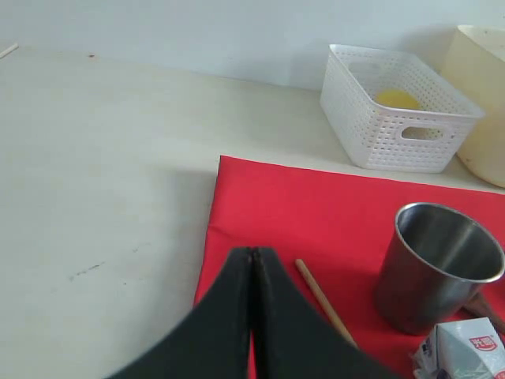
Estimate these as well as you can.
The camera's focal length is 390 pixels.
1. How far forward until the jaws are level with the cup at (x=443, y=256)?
roughly 17.4 cm
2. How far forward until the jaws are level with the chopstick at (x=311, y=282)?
roughly 17.1 cm
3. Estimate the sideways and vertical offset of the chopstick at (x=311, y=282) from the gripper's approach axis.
right by 4.8 cm, down by 12.8 cm
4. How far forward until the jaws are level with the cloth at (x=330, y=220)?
roughly 24.6 cm
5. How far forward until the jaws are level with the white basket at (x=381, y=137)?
roughly 34.4 cm
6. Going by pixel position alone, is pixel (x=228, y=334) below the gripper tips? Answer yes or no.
yes
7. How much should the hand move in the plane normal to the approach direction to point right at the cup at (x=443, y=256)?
right by 15.5 cm, down by 10.4 cm
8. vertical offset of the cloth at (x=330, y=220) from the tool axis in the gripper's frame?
down by 11.0 cm
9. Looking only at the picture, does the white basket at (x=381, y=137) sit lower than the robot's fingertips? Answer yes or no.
no
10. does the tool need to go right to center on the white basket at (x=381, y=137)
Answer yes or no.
yes
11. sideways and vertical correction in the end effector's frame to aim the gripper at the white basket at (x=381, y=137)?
right by 15.2 cm, down by 5.2 cm
